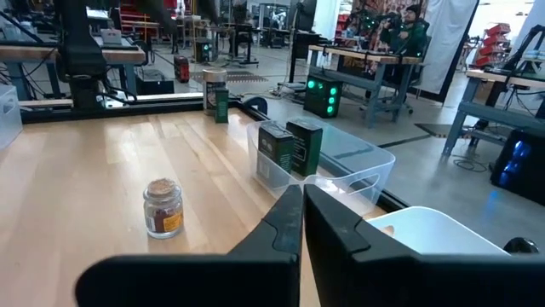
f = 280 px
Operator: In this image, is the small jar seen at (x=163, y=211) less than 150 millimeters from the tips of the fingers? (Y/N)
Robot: N
